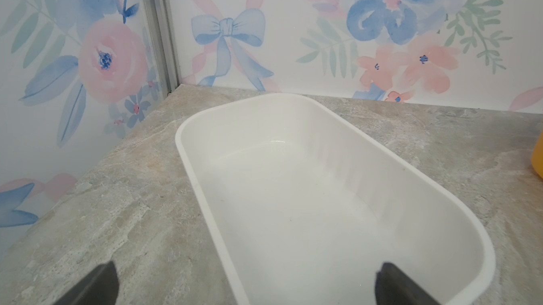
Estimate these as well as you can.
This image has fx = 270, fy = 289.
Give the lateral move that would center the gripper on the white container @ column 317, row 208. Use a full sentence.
The horizontal offset in the image from the tool tip to the white container @ column 317, row 208 is 2.9 in to the right.
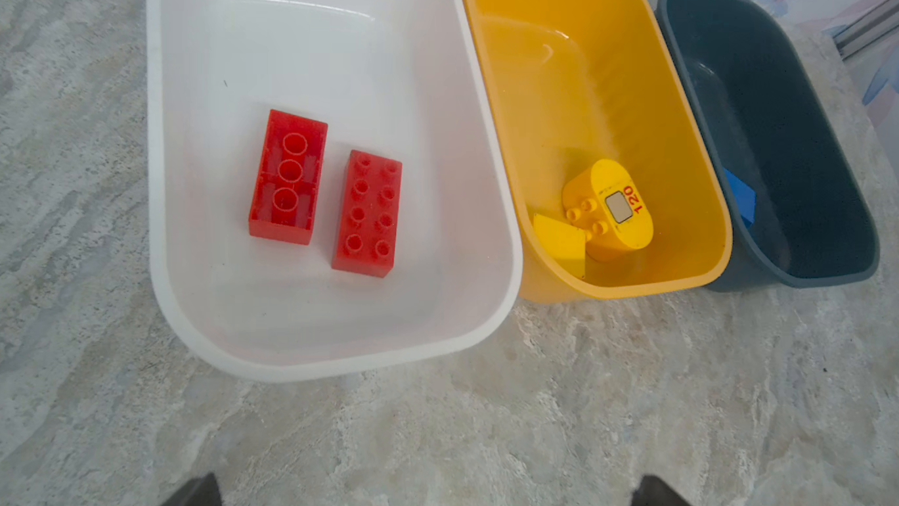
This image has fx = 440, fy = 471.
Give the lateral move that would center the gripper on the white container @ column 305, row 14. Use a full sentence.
The horizontal offset in the image from the tool tip to the white container @ column 305, row 14 is 3.0 in to the left.
